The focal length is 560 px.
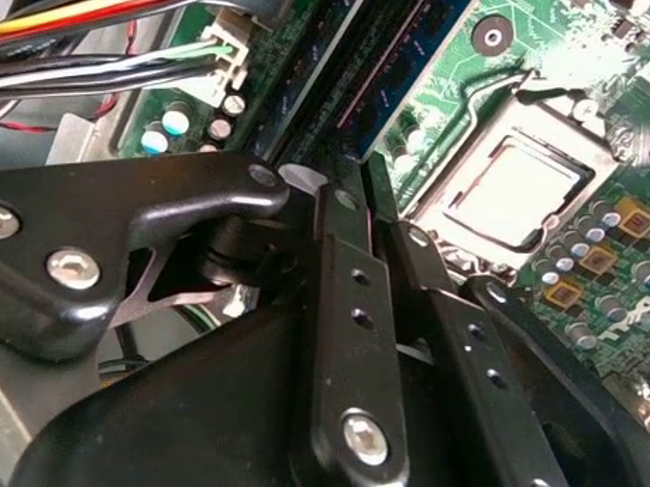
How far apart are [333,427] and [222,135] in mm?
112

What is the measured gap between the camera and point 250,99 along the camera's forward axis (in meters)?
0.157

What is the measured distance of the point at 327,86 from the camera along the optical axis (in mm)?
154

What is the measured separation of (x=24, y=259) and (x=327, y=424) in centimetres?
4.3

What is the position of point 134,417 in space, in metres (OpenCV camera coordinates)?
(-0.022, 0.020, 0.065)

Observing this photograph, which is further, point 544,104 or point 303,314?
point 544,104

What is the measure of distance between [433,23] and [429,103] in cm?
3.3

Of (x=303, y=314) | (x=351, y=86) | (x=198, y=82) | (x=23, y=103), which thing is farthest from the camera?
(x=23, y=103)

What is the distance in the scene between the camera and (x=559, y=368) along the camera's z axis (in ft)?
0.350

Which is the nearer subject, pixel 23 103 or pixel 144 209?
pixel 144 209

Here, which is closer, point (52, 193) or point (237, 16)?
point (52, 193)

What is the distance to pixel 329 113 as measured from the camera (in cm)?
15.9

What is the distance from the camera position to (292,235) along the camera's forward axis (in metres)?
0.114

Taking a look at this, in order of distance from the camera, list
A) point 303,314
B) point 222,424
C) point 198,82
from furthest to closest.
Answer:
1. point 198,82
2. point 303,314
3. point 222,424

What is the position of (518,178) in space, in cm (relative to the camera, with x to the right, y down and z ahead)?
(6.2, -2.1, 18.1)

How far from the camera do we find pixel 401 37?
0.147 m

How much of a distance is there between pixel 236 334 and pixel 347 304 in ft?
0.060

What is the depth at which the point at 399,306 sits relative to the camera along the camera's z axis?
0.377 ft

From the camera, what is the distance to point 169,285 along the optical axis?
0.111 m

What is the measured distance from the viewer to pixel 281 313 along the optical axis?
9.3cm

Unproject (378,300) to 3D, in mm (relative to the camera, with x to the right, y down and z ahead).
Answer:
(9, 9, 95)

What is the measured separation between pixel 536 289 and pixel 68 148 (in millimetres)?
175
